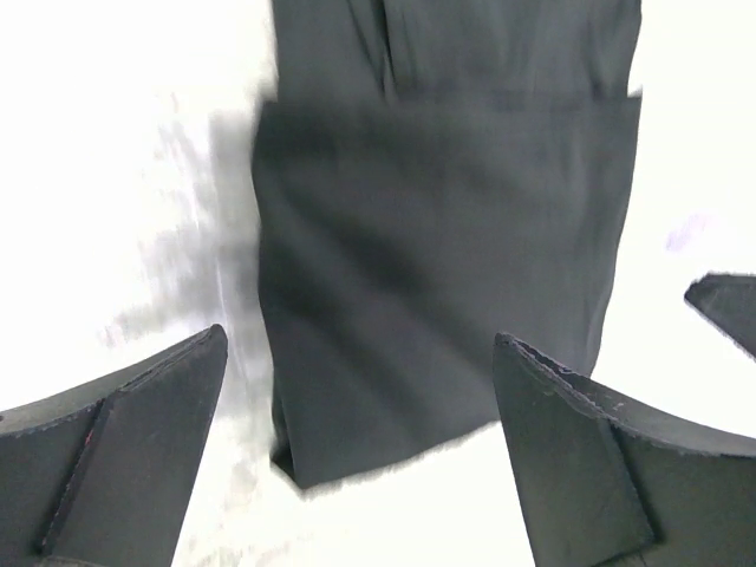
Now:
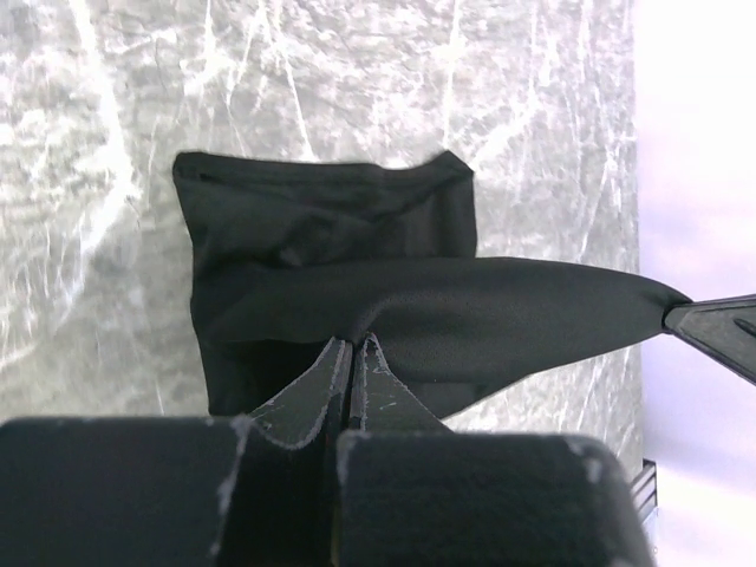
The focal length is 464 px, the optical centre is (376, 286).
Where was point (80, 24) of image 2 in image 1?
out of view
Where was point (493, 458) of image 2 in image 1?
on the gripper
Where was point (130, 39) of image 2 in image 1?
out of view
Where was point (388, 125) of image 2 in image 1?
out of view
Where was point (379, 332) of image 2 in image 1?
moved
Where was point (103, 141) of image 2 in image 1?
out of view
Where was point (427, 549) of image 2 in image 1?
on the gripper
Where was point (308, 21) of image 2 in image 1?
out of view
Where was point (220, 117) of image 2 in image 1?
out of view
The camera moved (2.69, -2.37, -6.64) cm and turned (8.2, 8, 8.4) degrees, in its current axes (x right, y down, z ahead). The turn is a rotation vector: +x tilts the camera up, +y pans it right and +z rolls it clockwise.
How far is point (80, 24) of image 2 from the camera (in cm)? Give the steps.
Same point in image 1: out of view, so can't triangulate
Estimated depth ≈ 21.7 cm
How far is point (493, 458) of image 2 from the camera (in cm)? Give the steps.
Same point in image 1: it moves with the camera, so can't triangulate
Estimated depth ≈ 3.2 cm
